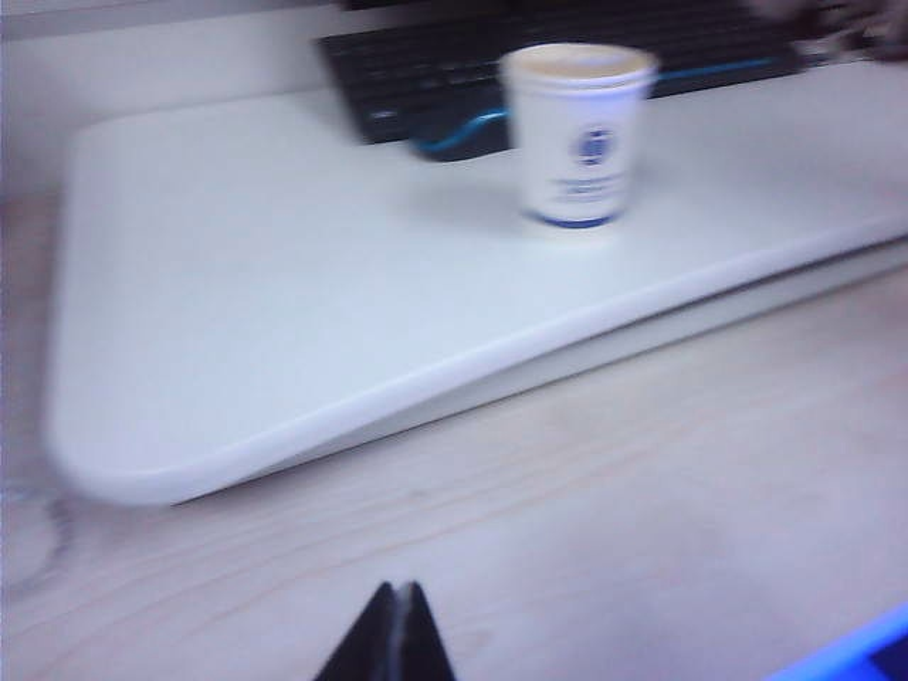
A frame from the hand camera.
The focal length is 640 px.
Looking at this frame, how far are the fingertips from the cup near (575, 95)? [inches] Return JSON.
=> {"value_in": 10.3}
